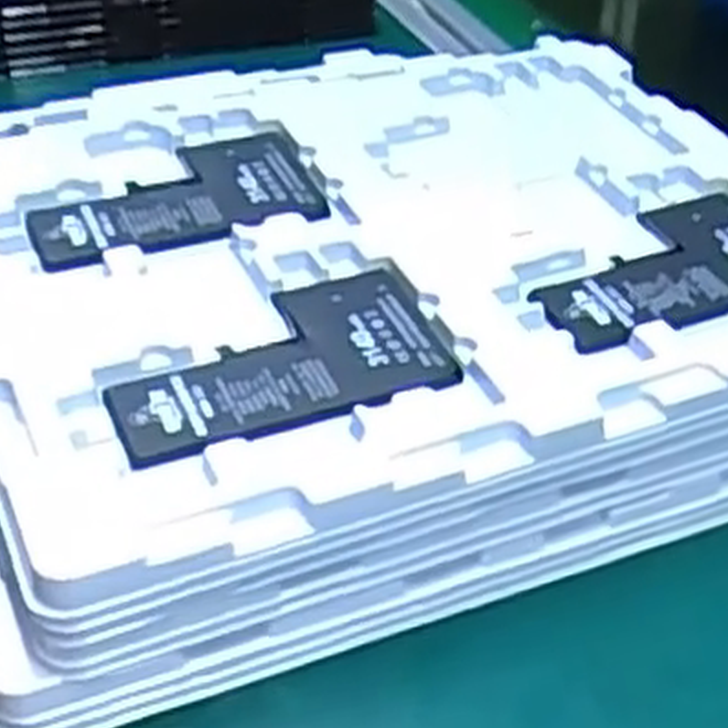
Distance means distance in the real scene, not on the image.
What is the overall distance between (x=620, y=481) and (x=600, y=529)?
1.6cm

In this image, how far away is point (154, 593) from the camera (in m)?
0.304

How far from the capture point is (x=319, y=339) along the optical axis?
369 mm

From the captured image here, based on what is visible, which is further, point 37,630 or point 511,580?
point 511,580

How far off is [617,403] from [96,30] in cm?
37.3

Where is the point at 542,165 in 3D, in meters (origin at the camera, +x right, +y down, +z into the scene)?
(0.066, -0.073, 0.458)

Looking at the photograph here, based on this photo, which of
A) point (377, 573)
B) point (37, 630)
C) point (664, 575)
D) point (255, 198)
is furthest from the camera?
point (255, 198)

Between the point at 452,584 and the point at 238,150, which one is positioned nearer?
the point at 452,584

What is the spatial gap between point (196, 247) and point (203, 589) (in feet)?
0.451

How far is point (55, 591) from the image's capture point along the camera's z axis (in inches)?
11.52

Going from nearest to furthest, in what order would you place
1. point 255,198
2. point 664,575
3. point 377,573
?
point 377,573 < point 664,575 < point 255,198

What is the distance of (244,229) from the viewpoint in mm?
408

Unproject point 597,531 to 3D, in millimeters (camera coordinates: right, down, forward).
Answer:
(68, 49, 363)

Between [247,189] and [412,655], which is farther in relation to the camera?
[247,189]

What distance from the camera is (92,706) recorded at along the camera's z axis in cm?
31.7

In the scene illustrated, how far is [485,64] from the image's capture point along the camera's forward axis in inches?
20.22

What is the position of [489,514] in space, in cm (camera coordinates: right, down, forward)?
(3.4, 4.1, 34.0)

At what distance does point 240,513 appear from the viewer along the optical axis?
312 millimetres

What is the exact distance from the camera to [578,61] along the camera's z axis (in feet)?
1.714

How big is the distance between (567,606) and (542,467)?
0.050 meters

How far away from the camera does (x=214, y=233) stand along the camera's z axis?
41.6cm

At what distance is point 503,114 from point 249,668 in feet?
0.858

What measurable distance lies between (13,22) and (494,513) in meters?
0.379
